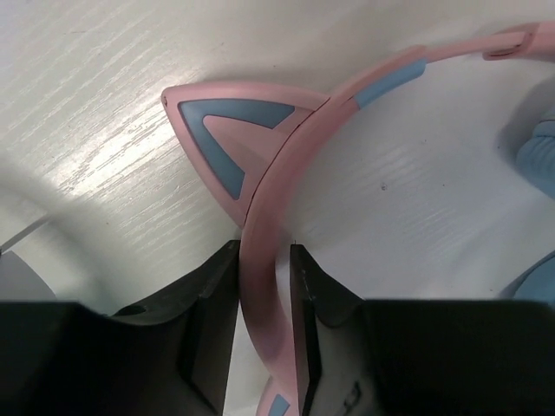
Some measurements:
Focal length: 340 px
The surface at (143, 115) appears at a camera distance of 128 millimeters.
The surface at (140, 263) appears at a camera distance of 148 millimeters.
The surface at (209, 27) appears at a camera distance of 120 millimeters.
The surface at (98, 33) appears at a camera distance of 117 millimeters.
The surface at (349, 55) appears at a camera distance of 128 millimeters.
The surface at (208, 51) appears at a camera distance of 123 millimeters.
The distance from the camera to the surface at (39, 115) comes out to 124 millimeters.
